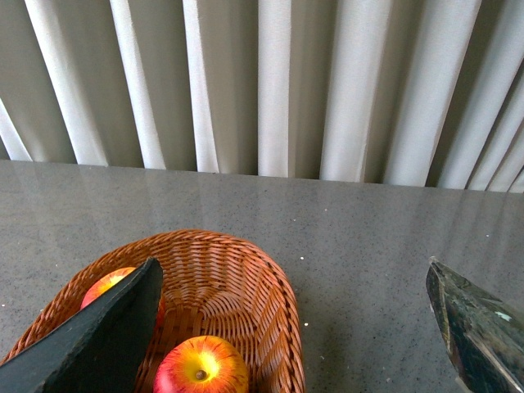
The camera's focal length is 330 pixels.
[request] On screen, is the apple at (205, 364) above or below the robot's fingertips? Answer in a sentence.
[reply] The apple at (205, 364) appears below the robot's fingertips in the photo.
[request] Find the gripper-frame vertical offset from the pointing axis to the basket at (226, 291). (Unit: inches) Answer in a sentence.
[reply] The vertical component of the basket's offset from the gripper axis, in the wrist image, is 8.7 inches down.
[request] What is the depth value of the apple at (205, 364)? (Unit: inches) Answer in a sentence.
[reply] The picture puts the apple at (205, 364) at a depth of 9.8 inches.
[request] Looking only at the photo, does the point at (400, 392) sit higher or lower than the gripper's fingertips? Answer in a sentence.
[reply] The point at (400, 392) is lower in the photo.
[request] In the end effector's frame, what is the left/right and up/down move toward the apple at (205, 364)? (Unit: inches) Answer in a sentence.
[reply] Aligning the claw with the apple at (205, 364) in the gripper frame takes 2.0 inches left and 6.4 inches down.
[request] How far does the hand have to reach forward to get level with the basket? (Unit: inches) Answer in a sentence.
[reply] The approach depth from the fingertips to the basket is about 8.2 inches.
